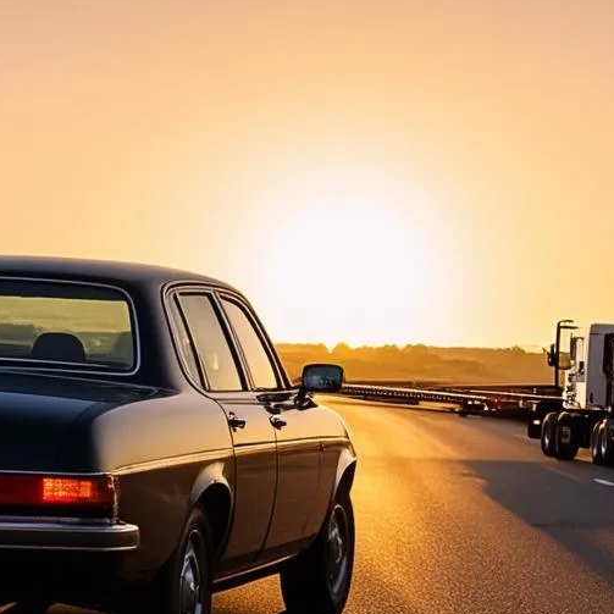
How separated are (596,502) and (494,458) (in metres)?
10.6

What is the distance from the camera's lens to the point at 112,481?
7280 millimetres

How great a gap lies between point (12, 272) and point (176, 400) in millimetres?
1173

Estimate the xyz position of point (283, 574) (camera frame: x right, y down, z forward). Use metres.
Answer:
(-0.13, 1.51, 10.41)

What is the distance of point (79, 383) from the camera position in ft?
26.1

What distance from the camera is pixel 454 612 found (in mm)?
11073

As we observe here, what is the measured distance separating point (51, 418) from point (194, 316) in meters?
1.98

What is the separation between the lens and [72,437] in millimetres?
7232

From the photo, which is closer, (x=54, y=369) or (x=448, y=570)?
(x=54, y=369)

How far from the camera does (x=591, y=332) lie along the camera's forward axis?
109 feet

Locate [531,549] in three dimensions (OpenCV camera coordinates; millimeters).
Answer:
(1840, 1992, 15231)

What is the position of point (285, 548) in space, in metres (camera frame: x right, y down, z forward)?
(-0.12, 1.28, 9.81)

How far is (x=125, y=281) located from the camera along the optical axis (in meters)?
8.63

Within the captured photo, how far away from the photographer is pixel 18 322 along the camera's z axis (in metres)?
8.62

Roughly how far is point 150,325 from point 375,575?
504cm

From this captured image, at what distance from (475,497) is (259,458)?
12747 millimetres

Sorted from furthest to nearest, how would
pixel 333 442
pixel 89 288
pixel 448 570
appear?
pixel 448 570, pixel 333 442, pixel 89 288

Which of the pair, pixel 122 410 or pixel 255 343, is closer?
pixel 122 410

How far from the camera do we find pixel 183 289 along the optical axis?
9146 mm

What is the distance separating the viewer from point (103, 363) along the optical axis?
8.36 m

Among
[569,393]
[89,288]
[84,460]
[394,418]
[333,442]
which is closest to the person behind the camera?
[84,460]

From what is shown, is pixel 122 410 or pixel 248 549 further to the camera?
pixel 248 549

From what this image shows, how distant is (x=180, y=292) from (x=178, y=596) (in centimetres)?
171
